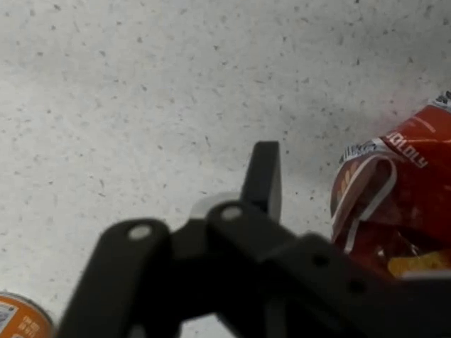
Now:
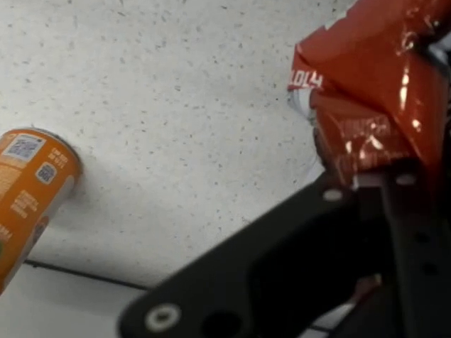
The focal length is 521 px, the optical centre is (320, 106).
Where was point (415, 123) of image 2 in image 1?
moved
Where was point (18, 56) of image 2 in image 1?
out of view
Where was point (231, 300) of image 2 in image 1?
on the gripper
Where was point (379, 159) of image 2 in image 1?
moved
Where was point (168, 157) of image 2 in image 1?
hidden
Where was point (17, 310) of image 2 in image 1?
out of view
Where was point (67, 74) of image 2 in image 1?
[43, 245]
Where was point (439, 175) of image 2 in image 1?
on the gripper
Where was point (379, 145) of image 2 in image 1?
moved
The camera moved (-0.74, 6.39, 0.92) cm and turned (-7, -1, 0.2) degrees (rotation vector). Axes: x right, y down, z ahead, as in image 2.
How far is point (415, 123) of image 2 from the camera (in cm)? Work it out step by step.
In image 1: it moved, so can't triangulate
Depth ~ 13.0 cm
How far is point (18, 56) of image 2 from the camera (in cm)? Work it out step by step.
In image 1: out of view, so can't triangulate
Depth ~ 30.8 cm
